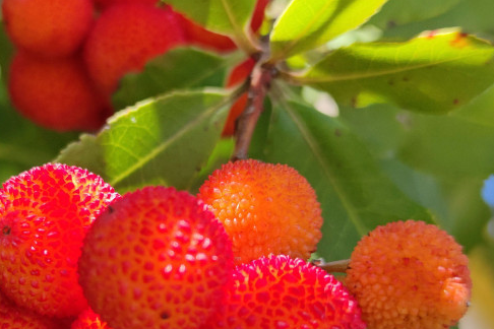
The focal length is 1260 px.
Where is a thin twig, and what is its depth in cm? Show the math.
Pixel: (253, 102)
Edges: (238, 158), (268, 42)
Size in the image = sqrt((268 - 238)**2 + (158 - 42)**2) = 120 px
True size ~ 2.0 cm
Distance = focal length * true size / size in the image = 1260 * 2.0 / 120 = 21.0 cm
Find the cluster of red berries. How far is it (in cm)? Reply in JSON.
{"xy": [183, 315], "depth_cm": 16.5}
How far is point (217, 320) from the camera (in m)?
0.172
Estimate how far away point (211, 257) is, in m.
0.167
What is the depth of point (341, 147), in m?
0.209
